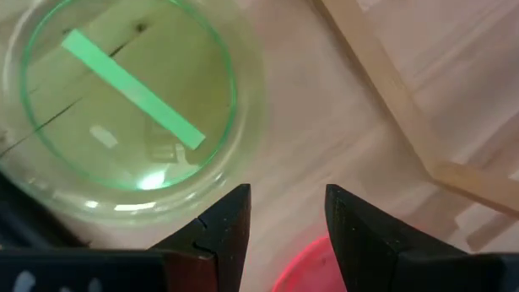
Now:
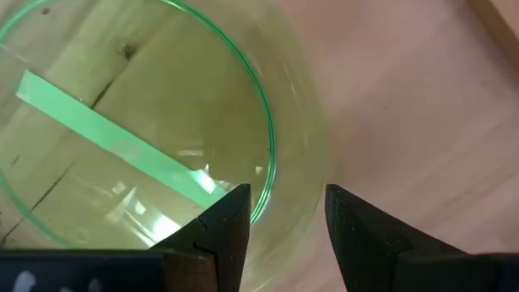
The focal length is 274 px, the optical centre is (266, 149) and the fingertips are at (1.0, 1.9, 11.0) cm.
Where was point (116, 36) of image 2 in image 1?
[134, 17]
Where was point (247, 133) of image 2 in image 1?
[215, 92]
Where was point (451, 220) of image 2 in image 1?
[329, 163]
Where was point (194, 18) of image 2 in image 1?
[187, 13]
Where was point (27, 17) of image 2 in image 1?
out of view
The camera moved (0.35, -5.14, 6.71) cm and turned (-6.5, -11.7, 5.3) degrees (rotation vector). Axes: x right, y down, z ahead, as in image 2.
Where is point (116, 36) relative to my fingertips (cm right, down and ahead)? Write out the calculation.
Match in image 1: (134, 17)
Lens distortion: small
Corrected for the turn = (134, 17) rotated by (6.5, 11.7, -5.3) degrees = (180, -1)
Shift in x = 180 - 116 = 64 px
Pixels from centre = 180 - 266 = -86 px
Depth = (focal length × move right - pixels from centre × move ahead) / shift = (274 × 0.35 - (-86) × 6.71) / 64 = (95.9 - (-577.06)) / 64 = 672.96 / 64 = 10.5 cm
Right of the camera = (x - centre x) × depth / focal length = (116 - 266) × 10.5 / 274 = -5.7 cm
Down from the camera = (y - centre y) × depth / focal length = (36 - 149) × 10.5 / 274 = -4.3 cm
Offset = (right, down, depth) - fingertips = (-5.7, -4.3, 10.5) - (1.0, 1.9, 11.0) = (-6.7, -6.2, -0.5) cm
Would the fingertips close on that exact spot? no
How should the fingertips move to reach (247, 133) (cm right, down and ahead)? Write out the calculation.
Match in image 1: (215, 92)
Lens distortion: small
Corrected for the turn = (215, 92) rotated by (6.5, 11.7, -5.3) degrees = (264, 62)
Shift in y = 62 - 133 = -71 px
Pixels from centre = 62 - 149 = -87 px
Depth = (focal length × move down - pixels from centre × move ahead) / shift = (274 × (-5.14) - (-87) × 6.71) / (-71) = (-1408.36 - (-583.77)) / (-71) = -824.59 / (-71) = 11.6 cm
Right of the camera = (x - centre x) × depth / focal length = (247 - 266) × 11.6 / 274 = -0.8 cm
Down from the camera = (y - centre y) × depth / focal length = (133 - 149) × 11.6 / 274 = -0.7 cm
Offset = (right, down, depth) - fingertips = (-0.8, -0.7, 11.6) - (1.0, 1.9, 11.0) = (-1.8, -2.6, 0.6) cm
Would the fingertips close on that exact spot? no
